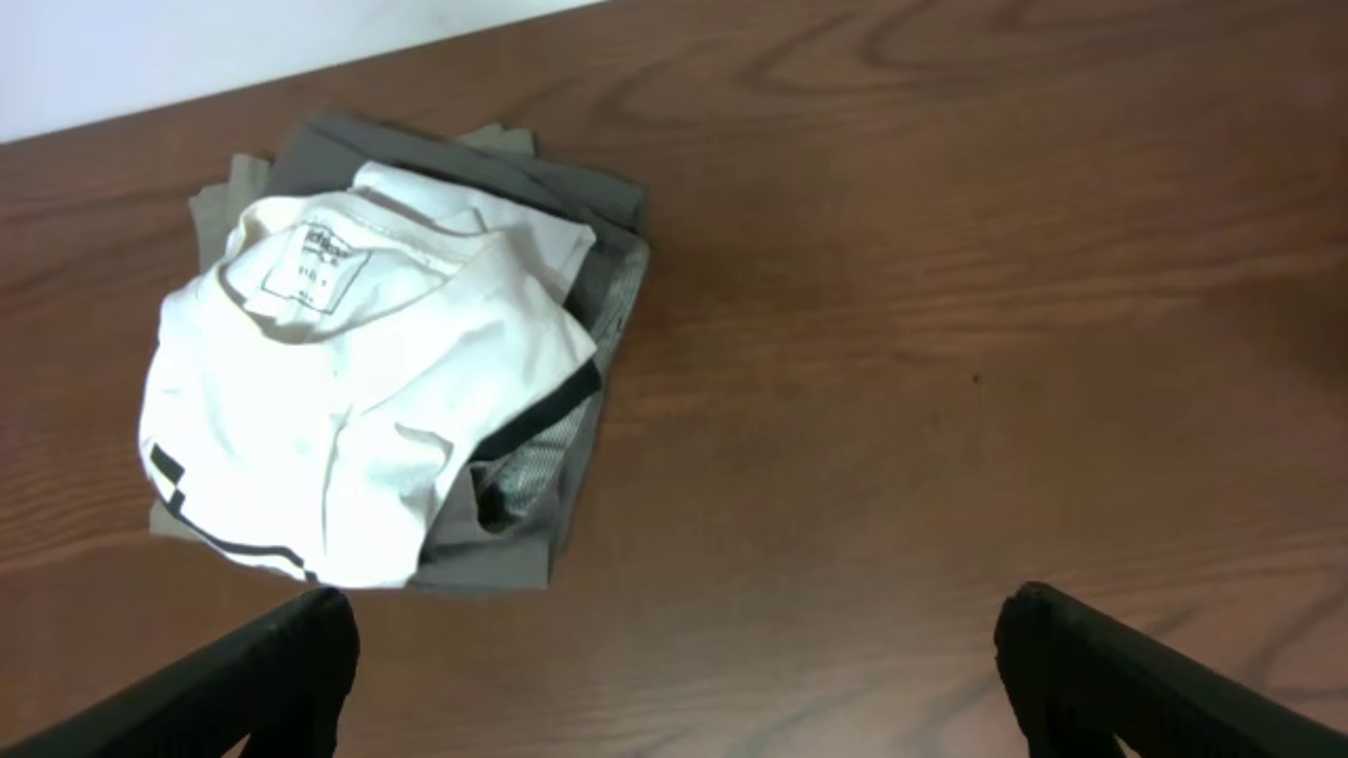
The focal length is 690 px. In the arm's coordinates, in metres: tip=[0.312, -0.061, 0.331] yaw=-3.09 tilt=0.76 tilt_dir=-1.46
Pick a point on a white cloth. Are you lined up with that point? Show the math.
White cloth: pixel (367, 337)
Where the gripper would land, going straight down: (707, 597)
Offset right in the image ≈ -0.157 m
Offset up in the image ≈ 0.116 m
Image right, in the arm's axes = (cos(yaw), sin(yaw)) = (cos(-3.09), sin(-3.09)) = (-0.999, -0.052)
Image up, in the arm's axes = (-sin(yaw), cos(yaw)) = (0.052, -0.999)
Move = offset right × image right + offset up × image up = -0.157 × (-0.999, -0.052) + 0.116 × (0.052, -0.999) = (0.163, -0.108) m
New position = tip + move = (0.312, -0.061) + (0.163, -0.108) = (0.475, -0.169) m
Length of the move = √(0.163² + (-0.108)²) = 0.196 m
Lined up (within 0.02 m)? 0.196 ≥ 0.02, so no
